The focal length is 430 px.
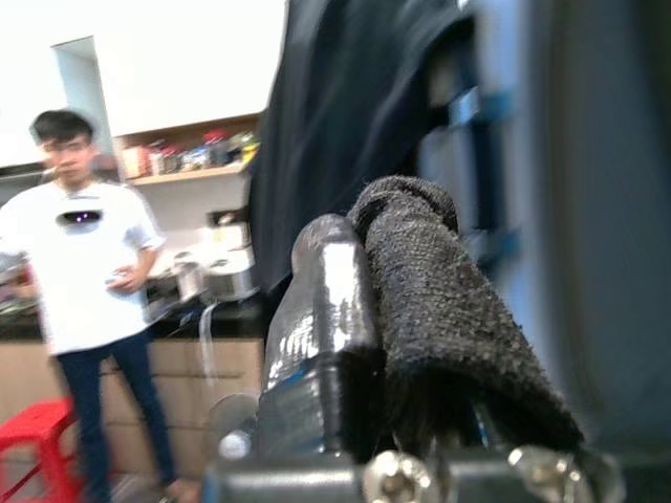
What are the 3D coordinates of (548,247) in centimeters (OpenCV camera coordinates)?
(12.5, 0.1, 24.5)

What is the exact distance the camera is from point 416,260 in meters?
0.064

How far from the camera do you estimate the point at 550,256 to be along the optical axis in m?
0.245

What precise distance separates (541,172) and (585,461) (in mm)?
208

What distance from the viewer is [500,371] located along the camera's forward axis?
77 mm

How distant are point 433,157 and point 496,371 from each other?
0.735 feet

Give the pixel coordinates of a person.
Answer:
(83, 253)

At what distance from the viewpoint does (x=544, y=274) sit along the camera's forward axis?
246 millimetres

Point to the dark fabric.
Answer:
(441,315)

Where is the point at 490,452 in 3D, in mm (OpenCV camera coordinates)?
(24, 32, 66)

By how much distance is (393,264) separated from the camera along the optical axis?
6.5cm

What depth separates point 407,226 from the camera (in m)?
0.070

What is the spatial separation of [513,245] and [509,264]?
0.039 feet

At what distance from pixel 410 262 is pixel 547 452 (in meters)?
0.039

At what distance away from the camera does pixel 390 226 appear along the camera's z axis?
0.072 m

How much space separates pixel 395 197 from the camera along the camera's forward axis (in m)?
0.082
